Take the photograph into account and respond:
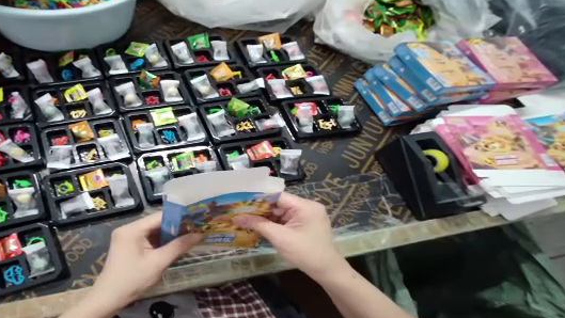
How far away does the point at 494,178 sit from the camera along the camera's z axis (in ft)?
1.77

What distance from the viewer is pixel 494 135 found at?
58.7 cm

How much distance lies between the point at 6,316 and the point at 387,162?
0.57 meters

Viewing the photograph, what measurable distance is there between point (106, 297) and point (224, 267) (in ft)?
0.52

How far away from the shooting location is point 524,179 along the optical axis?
550 millimetres

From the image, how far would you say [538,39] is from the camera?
73.4 cm

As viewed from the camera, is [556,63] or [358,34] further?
[556,63]

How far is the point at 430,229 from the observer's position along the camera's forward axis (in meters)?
0.52

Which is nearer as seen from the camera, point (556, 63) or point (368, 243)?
point (368, 243)

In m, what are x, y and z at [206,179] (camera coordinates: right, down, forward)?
(-0.062, 0.022, 0.262)

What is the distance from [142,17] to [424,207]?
0.67 m

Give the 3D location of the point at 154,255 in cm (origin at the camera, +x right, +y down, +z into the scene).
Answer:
(-11.3, 11.5, 27.1)

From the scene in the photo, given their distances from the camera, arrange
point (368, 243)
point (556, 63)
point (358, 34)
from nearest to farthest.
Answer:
point (368, 243) → point (358, 34) → point (556, 63)

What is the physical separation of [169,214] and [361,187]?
0.35 metres

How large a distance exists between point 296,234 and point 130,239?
0.15 metres

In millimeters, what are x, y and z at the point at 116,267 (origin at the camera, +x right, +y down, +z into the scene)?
(-143, 127, 255)

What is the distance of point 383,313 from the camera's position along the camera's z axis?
31.8 cm

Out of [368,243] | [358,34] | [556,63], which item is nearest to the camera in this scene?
[368,243]

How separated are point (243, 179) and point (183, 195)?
2.23 inches

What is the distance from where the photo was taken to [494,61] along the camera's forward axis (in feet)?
2.05

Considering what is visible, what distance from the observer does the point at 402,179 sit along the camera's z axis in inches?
22.05

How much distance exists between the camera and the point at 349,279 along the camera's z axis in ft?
1.05
